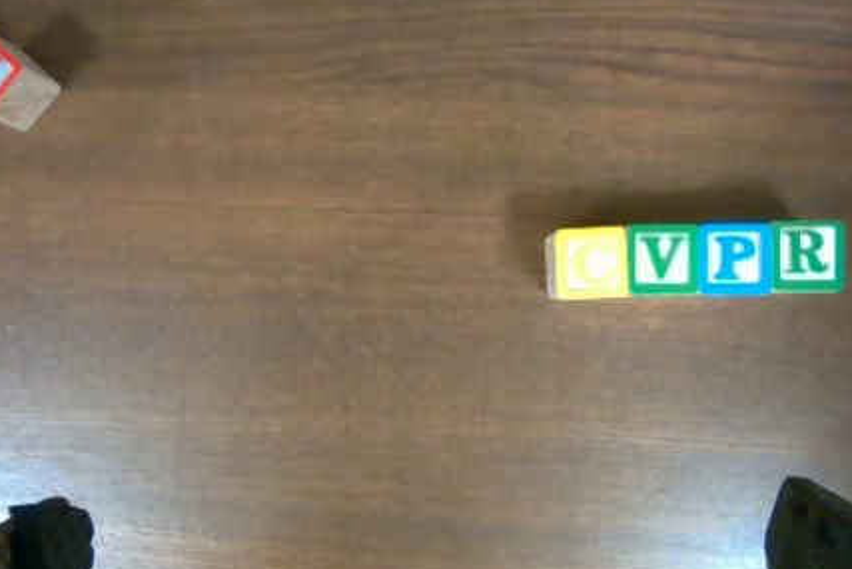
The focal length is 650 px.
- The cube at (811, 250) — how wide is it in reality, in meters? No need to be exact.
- approx. 0.03 m
